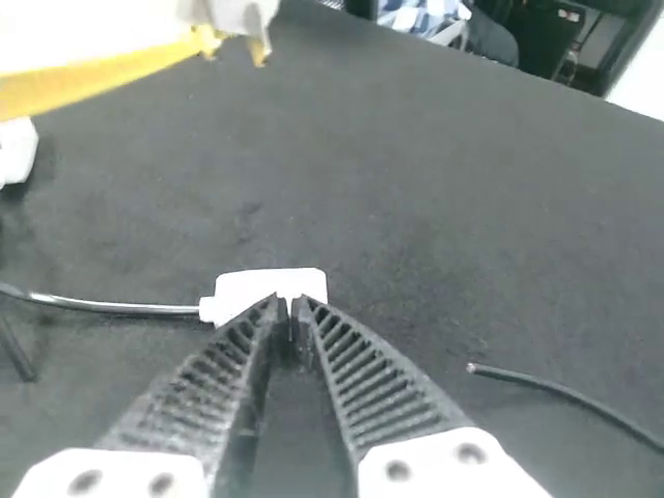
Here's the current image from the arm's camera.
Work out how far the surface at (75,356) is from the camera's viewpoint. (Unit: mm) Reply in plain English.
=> The scene depth at the surface at (75,356) is 211 mm.
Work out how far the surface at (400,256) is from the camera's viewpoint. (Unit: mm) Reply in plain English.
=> The scene depth at the surface at (400,256) is 269 mm.
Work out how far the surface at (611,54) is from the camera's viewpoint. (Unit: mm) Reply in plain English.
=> The scene depth at the surface at (611,54) is 1397 mm.
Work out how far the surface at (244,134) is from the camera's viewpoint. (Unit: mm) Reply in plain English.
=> The scene depth at the surface at (244,134) is 329 mm.
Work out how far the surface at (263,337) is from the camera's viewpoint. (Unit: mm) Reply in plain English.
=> The scene depth at the surface at (263,337) is 117 mm.
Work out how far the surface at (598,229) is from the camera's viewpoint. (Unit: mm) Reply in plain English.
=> The scene depth at the surface at (598,229) is 300 mm.
